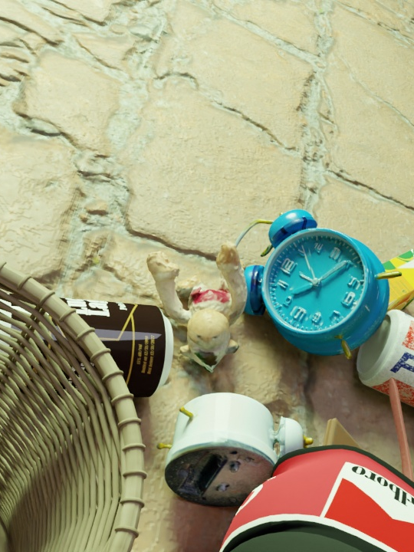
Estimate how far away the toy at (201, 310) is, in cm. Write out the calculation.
Opposite edges: (221, 245), (221, 360)
Physical size ≈ 9.9 cm
Size in pixels = 360 - 245 = 115 px
Focal length ≈ 700 px
Distance from the camera = focal length × physical size / size in pixels = 700 × 9.9 / 115 = 60.3 cm
